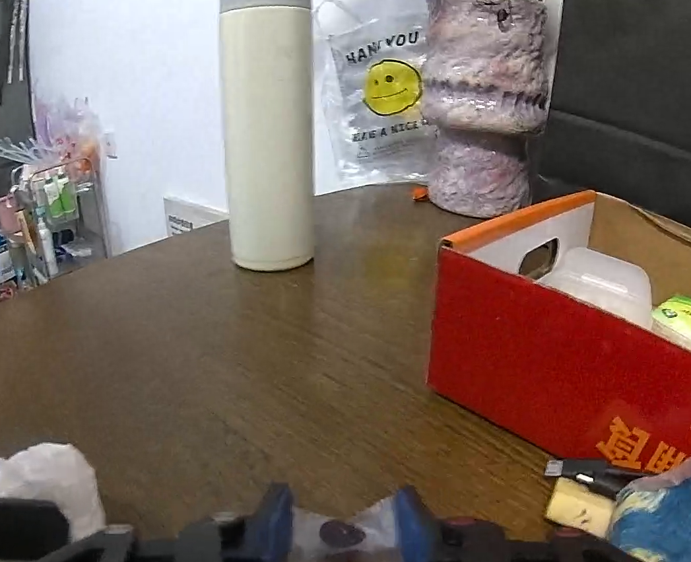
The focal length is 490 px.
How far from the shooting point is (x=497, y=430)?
201 millimetres

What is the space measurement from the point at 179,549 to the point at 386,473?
118 millimetres

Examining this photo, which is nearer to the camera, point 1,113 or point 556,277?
point 556,277

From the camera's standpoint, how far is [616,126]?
1.187 ft

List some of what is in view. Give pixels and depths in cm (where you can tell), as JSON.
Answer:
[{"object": "tall white bottle", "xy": [268, 119], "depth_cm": 31.2}, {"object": "red box", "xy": [571, 370], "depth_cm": 16.6}, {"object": "blue packet", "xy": [678, 522], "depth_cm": 10.8}, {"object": "small clear candy wrapper", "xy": [341, 534]}, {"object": "brown table", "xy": [223, 370], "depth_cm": 24.2}]

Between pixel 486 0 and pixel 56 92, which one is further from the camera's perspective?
pixel 56 92

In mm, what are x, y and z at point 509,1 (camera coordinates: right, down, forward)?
(149, -272, 391)

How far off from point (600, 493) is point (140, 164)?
137.8 centimetres

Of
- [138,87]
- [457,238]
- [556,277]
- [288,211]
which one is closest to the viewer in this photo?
[457,238]

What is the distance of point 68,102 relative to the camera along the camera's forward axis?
1610 mm

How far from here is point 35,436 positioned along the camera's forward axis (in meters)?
0.191

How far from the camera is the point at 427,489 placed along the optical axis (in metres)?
0.170

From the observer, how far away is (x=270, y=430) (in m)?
0.201

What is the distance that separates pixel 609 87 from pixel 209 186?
2.854ft

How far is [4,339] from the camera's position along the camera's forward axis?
0.902ft

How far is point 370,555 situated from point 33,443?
0.542ft

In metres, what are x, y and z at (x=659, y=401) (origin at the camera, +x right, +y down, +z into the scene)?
(0.110, 0.036, 0.142)

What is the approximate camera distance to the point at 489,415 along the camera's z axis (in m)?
0.203
